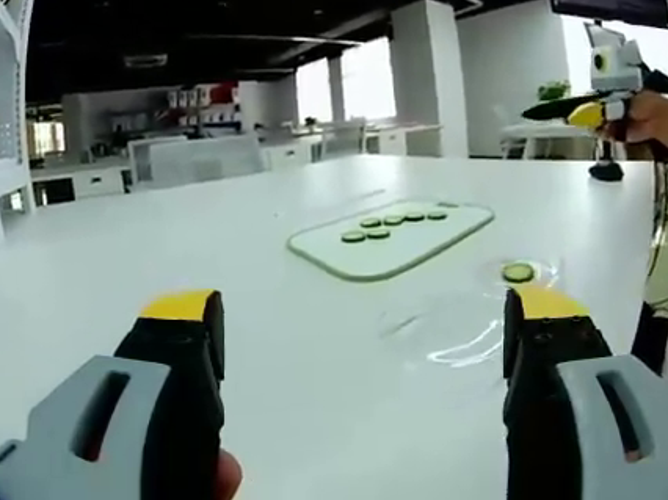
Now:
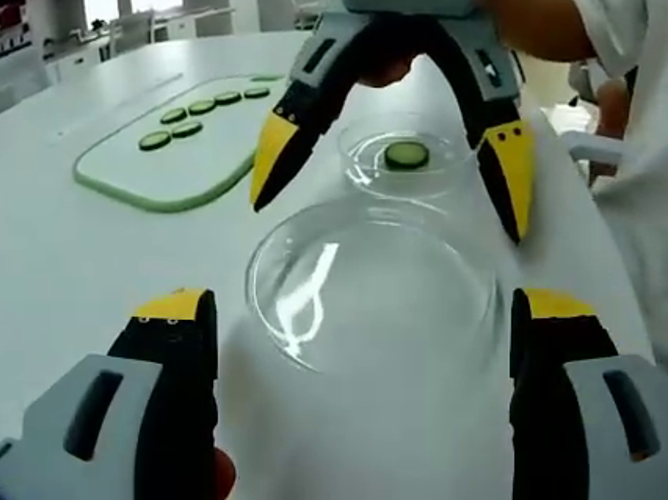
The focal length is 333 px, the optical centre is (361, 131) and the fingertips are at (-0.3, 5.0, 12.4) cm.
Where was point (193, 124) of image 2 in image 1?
[384, 231]
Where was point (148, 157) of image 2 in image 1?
[347, 246]
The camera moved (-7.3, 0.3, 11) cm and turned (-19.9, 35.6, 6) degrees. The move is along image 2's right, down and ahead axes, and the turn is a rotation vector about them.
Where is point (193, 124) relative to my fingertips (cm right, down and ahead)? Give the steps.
Match in image 1: (384, 231)
Lens distortion: too large to triangulate
Estimated depth ≈ 30.0 cm
Right of the camera ≈ -16.7 cm
Down from the camera ≈ -0.6 cm
Offset = (right, down, depth) - fingertips = (-16.7, -0.6, 30.0) - (-0.3, 5.0, 12.4) = (-16.4, -5.6, 17.6) cm
Would closing now pinch that exact spot? no
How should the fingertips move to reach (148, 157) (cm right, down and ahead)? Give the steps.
Match in image 1: (347, 246)
Lens distortion: too large to triangulate
Estimated depth ≈ 24.5 cm
Right of the camera ≈ -18.5 cm
Down from the camera ≈ 2.3 cm
Offset = (right, down, depth) - fingertips = (-18.5, 2.3, 24.5) - (-0.3, 5.0, 12.4) = (-18.2, -2.7, 12.1) cm
Would closing now pinch that exact spot? no
